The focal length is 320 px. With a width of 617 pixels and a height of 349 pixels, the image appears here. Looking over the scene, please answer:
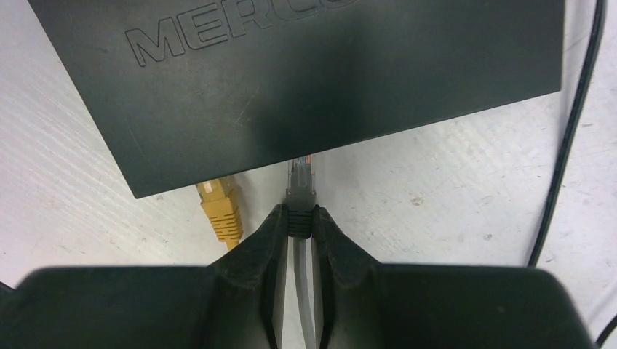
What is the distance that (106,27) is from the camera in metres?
0.098

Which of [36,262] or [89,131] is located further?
[36,262]

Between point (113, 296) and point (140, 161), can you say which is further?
point (140, 161)

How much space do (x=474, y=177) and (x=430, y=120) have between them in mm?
53

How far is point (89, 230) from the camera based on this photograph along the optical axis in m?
0.157

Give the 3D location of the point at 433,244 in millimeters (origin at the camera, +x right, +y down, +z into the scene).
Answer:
(64, 36, 159)

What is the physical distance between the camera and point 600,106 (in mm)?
131

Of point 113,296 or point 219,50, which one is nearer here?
point 113,296

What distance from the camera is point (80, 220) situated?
0.509 ft

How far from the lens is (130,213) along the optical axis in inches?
6.03

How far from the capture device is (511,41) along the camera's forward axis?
99 millimetres

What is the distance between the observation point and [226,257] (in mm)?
85

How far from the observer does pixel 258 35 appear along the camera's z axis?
0.323 feet

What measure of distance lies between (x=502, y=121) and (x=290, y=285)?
0.128 m

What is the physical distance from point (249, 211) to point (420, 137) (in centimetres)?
8.5

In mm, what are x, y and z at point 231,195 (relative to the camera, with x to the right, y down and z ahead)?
(-32, 9, 135)

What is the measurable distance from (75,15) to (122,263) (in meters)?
0.121

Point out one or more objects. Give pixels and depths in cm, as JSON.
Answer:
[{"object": "plug", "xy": [300, 177], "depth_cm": 13.7}, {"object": "switch", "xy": [327, 73], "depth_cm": 10.3}]
